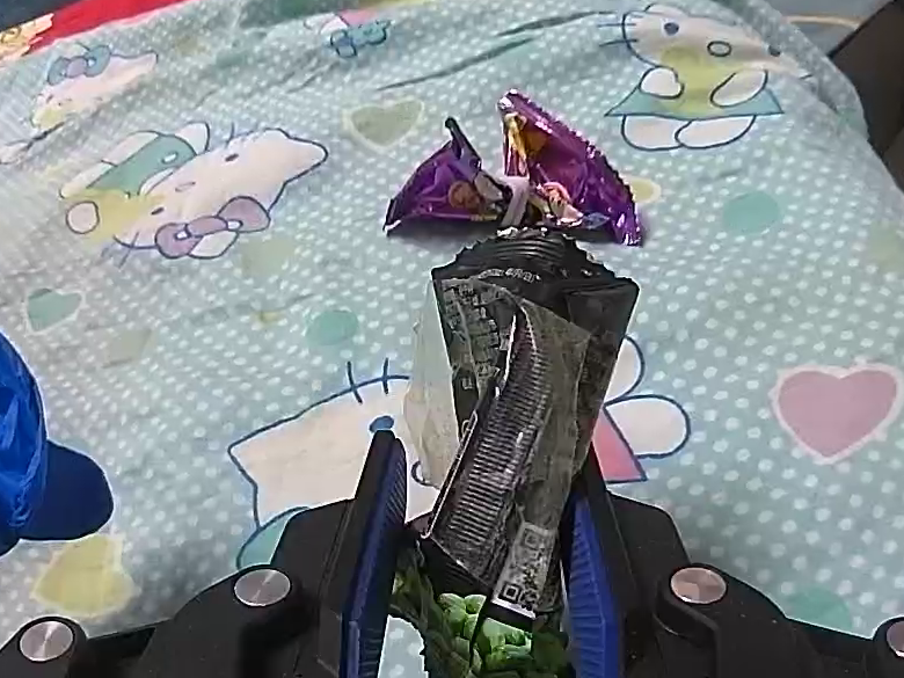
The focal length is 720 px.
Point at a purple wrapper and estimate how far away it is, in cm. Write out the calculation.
Location: (575, 187)
Edges: (498, 102), (604, 232)
Size in pixels = sqrt((604 - 498)^2 + (232 - 102)^2) = 168 px
Real size: about 5.8 cm
Distance = focal length * real size / size in pixels = 720 * 5.8 / 168 = 24.9 cm
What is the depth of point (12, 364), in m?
0.13
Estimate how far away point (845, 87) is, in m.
0.33
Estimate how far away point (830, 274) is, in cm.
20.2
